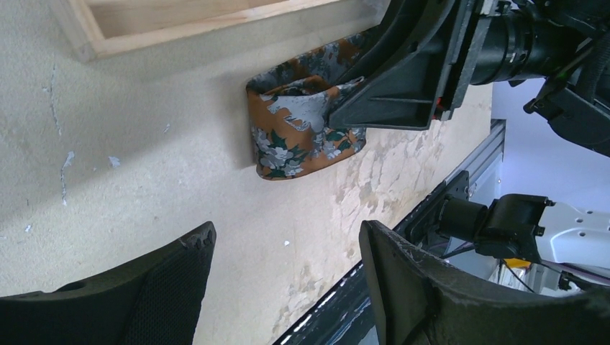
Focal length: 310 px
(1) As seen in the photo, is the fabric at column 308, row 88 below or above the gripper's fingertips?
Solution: The fabric at column 308, row 88 appears above the gripper's fingertips in the photo.
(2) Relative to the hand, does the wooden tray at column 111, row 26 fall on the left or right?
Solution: Looks like left.
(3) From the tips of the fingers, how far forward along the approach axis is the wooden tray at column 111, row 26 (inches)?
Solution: Close to 3.5 in.
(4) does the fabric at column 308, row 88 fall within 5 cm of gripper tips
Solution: No
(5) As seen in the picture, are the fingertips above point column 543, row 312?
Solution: Yes.
